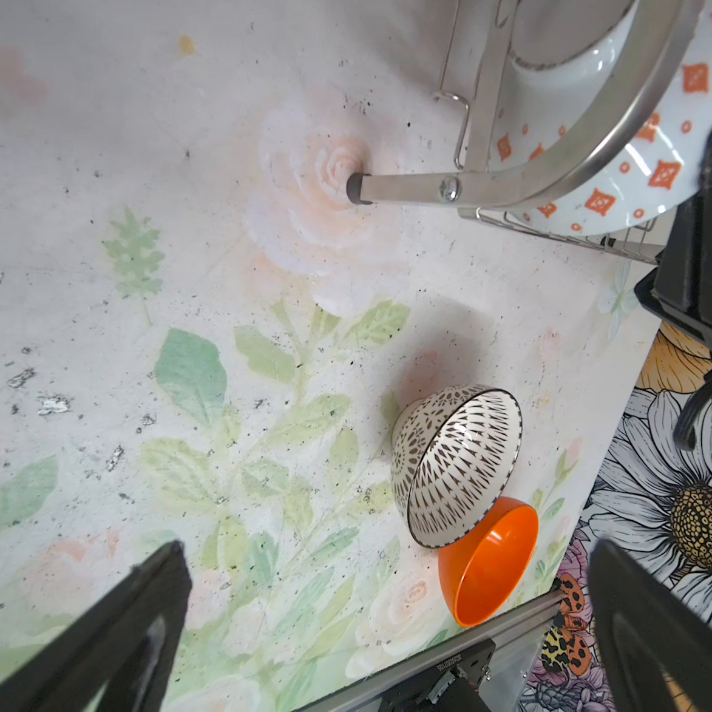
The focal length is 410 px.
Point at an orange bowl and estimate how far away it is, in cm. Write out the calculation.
Location: (496, 569)
Endpoints: (445, 600), (538, 520)
Apparent span = sqrt((538 - 445)^2 + (600 - 520)^2) = 123 px
True span: about 11.5 cm
Depth = focal length * true span / apparent span = 410 * 11.5 / 123 = 38.3 cm
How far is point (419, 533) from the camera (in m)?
0.277
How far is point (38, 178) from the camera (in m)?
0.152
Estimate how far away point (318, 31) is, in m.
0.196
